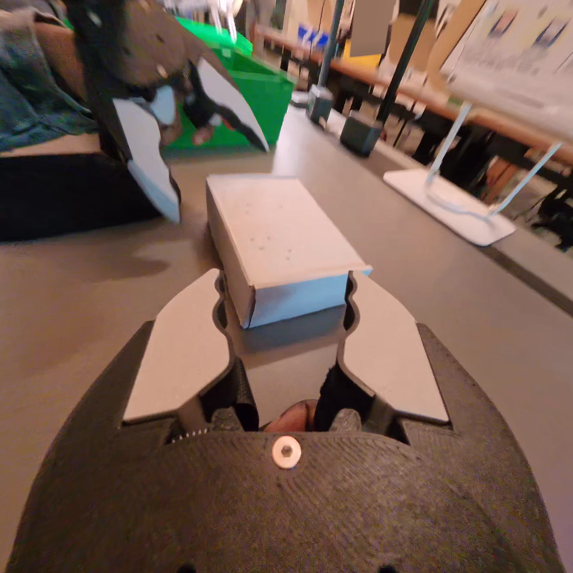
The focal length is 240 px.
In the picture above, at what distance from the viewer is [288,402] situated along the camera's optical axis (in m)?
0.172

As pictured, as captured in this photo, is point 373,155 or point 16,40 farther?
point 373,155

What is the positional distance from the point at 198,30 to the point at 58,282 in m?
0.965

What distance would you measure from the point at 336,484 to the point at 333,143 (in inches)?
24.79

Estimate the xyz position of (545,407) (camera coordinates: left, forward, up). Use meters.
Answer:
(-0.231, 0.215, -0.108)

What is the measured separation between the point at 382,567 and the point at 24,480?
0.583 ft

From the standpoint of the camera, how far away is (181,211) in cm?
28.2

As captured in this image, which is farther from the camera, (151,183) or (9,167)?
(9,167)

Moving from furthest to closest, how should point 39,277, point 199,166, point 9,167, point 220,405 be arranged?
point 199,166
point 9,167
point 39,277
point 220,405

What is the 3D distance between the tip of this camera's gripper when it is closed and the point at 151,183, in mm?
140

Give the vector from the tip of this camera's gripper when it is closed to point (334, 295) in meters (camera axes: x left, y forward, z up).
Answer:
(-0.043, 0.071, -0.017)

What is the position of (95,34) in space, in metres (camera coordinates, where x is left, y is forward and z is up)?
(0.129, 0.162, 0.170)

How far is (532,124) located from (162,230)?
1.616 feet

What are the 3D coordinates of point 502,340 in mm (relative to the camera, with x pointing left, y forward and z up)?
(-231, 257, -58)

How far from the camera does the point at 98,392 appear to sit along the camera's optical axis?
0.065m

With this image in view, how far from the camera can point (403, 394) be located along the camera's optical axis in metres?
0.065

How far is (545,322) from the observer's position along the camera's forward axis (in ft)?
0.957

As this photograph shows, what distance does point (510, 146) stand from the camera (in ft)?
4.200

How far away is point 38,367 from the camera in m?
0.153

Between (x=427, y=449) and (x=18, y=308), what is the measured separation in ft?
0.837

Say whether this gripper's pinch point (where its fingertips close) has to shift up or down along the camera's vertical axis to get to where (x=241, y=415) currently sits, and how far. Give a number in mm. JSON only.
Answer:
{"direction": "down", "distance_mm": 94}

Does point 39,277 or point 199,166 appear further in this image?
point 199,166

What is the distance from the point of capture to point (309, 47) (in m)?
2.106

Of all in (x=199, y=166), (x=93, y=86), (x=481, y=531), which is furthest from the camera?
(x=199, y=166)

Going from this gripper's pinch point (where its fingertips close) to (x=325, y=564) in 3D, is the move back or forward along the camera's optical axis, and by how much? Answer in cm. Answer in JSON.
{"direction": "back", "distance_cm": 10.8}

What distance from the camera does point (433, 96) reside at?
1549mm

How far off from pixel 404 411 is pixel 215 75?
28.8 centimetres
